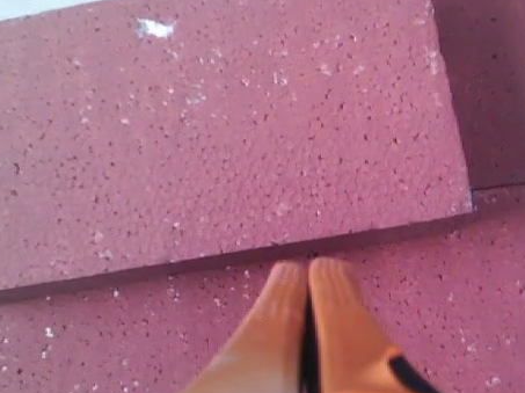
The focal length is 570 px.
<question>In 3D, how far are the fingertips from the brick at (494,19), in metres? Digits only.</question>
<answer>0.204</answer>
